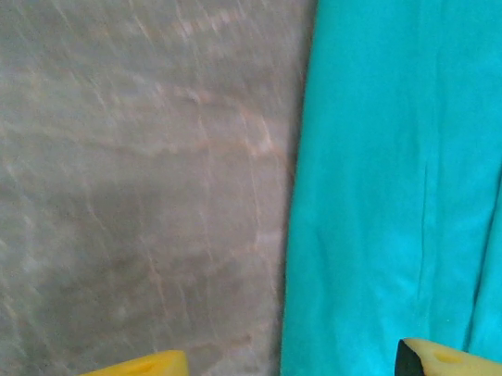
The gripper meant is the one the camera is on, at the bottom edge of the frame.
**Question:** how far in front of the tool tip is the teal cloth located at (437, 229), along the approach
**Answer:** 9.8 centimeters

